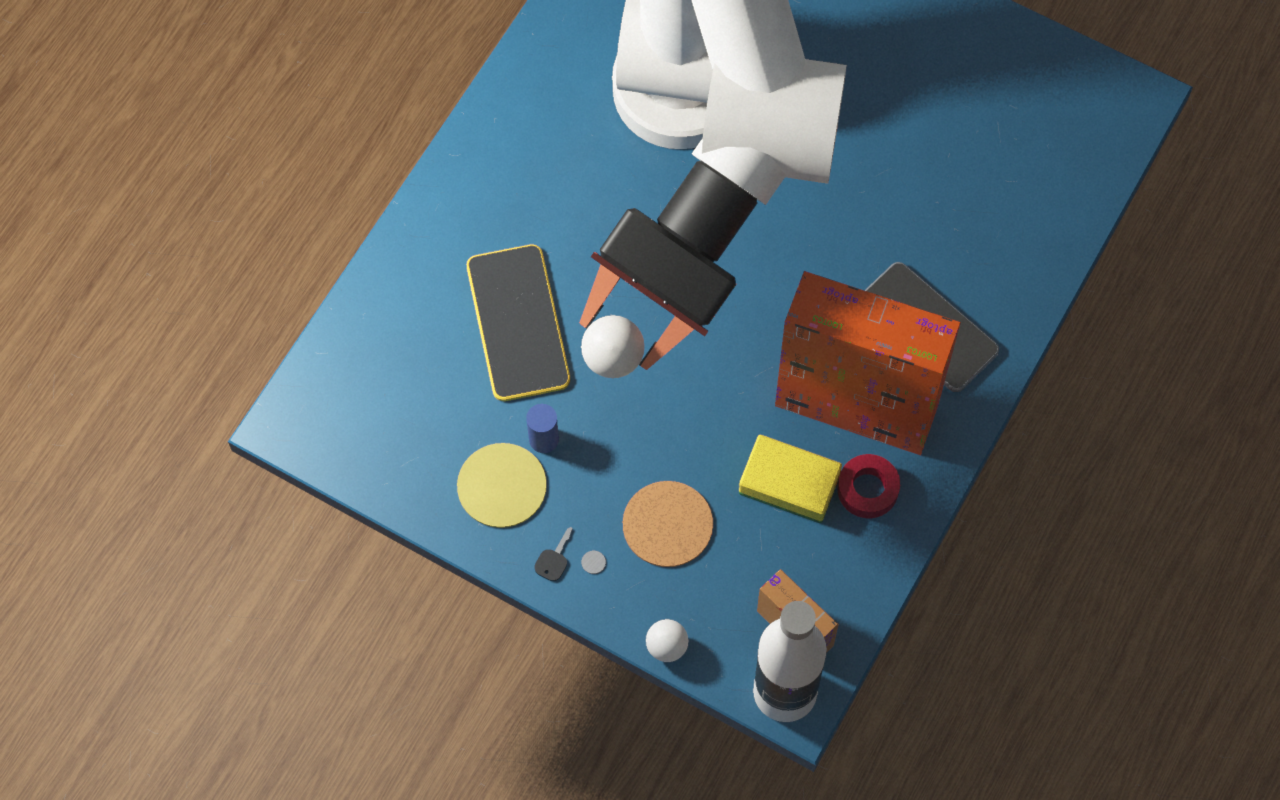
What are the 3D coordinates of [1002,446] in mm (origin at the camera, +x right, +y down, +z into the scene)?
(447, 57, 3137)

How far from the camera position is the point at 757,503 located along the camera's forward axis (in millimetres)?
2469

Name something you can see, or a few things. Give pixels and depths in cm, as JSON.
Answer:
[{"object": "ball", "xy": [613, 346], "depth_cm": 226.9}, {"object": "coin", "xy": [593, 562], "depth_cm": 244.5}]

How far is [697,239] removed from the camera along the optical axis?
225.7 centimetres

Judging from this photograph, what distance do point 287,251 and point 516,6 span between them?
45.9 centimetres

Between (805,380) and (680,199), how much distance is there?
0.25 metres

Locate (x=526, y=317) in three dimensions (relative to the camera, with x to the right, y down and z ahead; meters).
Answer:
(-0.113, -0.082, 2.536)

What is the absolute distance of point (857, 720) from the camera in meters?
3.01

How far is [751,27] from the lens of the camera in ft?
7.23

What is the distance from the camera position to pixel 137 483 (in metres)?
3.12

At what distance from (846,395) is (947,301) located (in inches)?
7.48

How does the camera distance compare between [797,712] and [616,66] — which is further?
[616,66]

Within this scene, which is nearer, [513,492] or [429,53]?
[513,492]

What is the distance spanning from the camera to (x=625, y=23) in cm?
250.5

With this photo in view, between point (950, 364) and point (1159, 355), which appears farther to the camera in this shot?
point (1159, 355)

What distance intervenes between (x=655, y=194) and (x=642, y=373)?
19.9 cm

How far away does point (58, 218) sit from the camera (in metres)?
3.26

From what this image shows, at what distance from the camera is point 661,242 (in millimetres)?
2265
